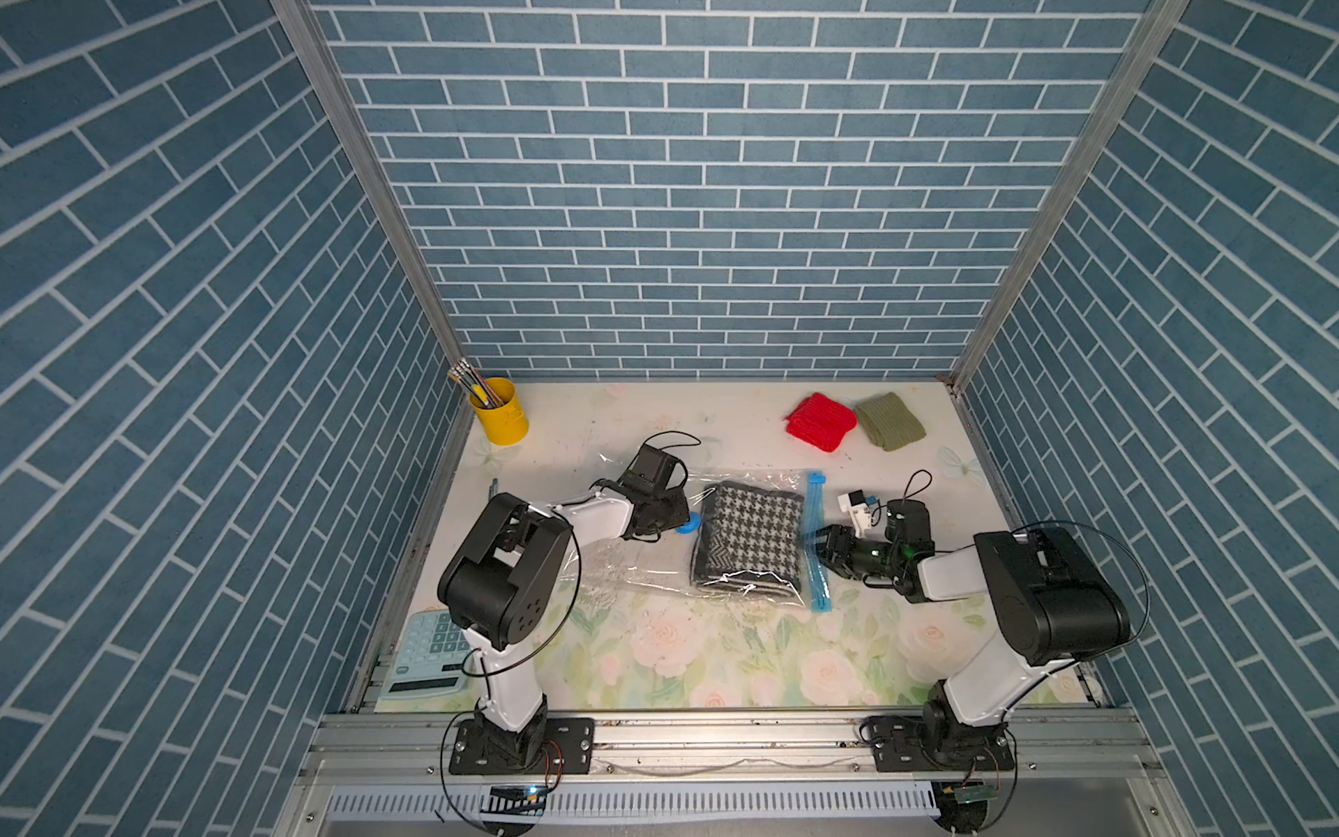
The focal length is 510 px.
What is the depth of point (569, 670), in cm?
82.2
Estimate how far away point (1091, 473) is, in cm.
85.9
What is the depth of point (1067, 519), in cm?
91.6
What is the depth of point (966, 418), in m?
1.230
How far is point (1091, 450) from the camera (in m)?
0.858
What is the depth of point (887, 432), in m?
1.078
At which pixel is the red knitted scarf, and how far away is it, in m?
(821, 422), 1.101 m
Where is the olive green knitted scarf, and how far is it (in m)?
(886, 419), 1.101 m
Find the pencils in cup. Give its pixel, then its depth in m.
(465, 373), 1.021 m
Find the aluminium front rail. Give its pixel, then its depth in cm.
(1104, 777), 75.4 cm
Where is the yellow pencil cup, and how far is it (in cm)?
(506, 425), 105.5 cm
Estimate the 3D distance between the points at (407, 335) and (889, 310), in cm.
99.7
